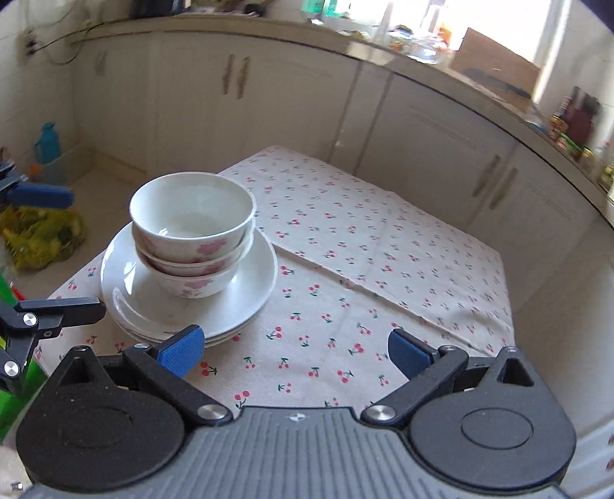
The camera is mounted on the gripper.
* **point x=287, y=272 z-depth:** 34.4 cm
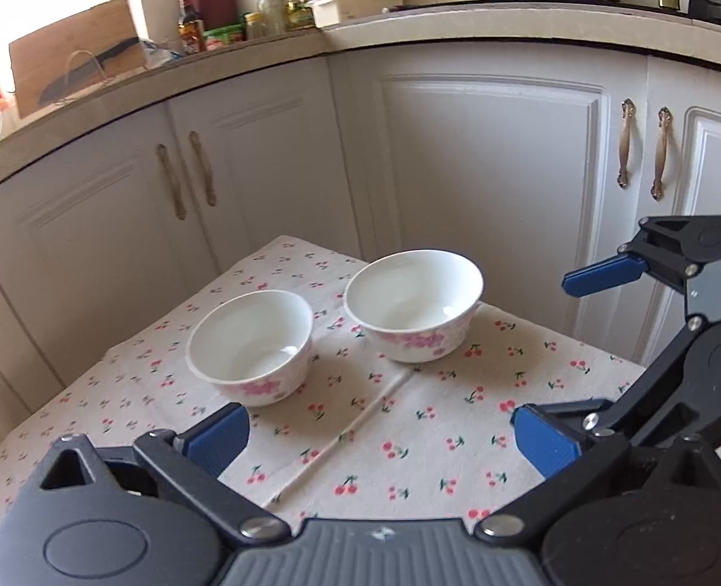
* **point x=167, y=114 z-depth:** 58.4 cm
